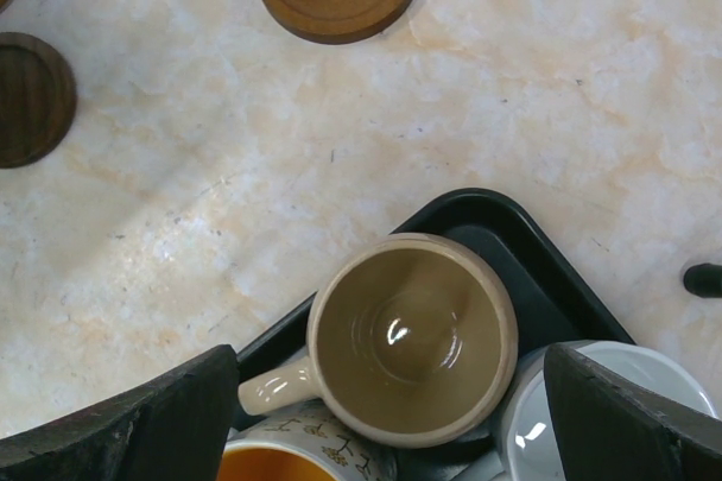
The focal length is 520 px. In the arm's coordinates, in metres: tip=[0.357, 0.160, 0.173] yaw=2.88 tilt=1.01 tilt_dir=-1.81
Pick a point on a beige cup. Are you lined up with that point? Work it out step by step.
Beige cup: pixel (405, 365)
Where the gripper would land if it went straight down: (405, 359)
Gap right in the image ≈ 0.000 m
Gap up in the image ≈ -0.003 m
Image right, in the arm's axes = (cos(yaw), sin(yaw)) = (cos(2.88), sin(2.88)) = (-0.966, 0.259)
Image up, in the arm's axes = (-sin(yaw), cos(yaw)) = (-0.259, -0.966)
Move = gap right × image right + gap up × image up = 0.000 × (-0.966, 0.259) + (-0.003) × (-0.259, -0.966) = (0.001, 0.003) m
New position = tip + move = (0.357, 0.160) + (0.001, 0.003) = (0.358, 0.163) m
Length of the move = √(0.001² + 0.003²) = 0.003 m
Lined up (within 0.02 m)? 0.003 < 0.02, so yes
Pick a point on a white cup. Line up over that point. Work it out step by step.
White cup: pixel (513, 478)
Where the gripper would land if it went straight down: (405, 359)
Gap right in the image ≈ 0.046 m
Gap up in the image ≈ -0.049 m
Image right, in the arm's axes = (cos(yaw), sin(yaw)) = (cos(2.88), sin(2.88)) = (-0.966, 0.259)
Image up, in the arm's axes = (-sin(yaw), cos(yaw)) = (-0.259, -0.966)
Move = gap right × image right + gap up × image up = 0.046 × (-0.966, 0.259) + (-0.049) × (-0.259, -0.966) = (-0.032, 0.059) m
New position = tip + move = (0.357, 0.160) + (-0.032, 0.059) = (0.325, 0.219) m
Length of the move = √((-0.032)² + 0.059²) = 0.067 m
Lined up already (within 0.02 m)? 0.067 ≥ 0.02, so no
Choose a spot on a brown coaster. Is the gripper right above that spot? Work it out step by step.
Brown coaster: pixel (6, 92)
Where the gripper would land if it went straight down: (405, 359)
Gap right in the image ≈ -0.259 m
Gap up in the image ≈ 0.170 m
Image right, in the arm's axes = (cos(yaw), sin(yaw)) = (cos(2.88), sin(2.88)) = (-0.966, 0.259)
Image up, in the arm's axes = (-sin(yaw), cos(yaw)) = (-0.259, -0.966)
Move = gap right × image right + gap up × image up = -0.259 × (-0.966, 0.259) + 0.170 × (-0.259, -0.966) = (0.206, -0.231) m
New position = tip + move = (0.357, 0.160) + (0.206, -0.231) = (0.563, -0.071) m
Length of the move = √(0.206² + (-0.231)²) = 0.310 m
Lined up (within 0.02 m)? 0.310 ≥ 0.02, so no
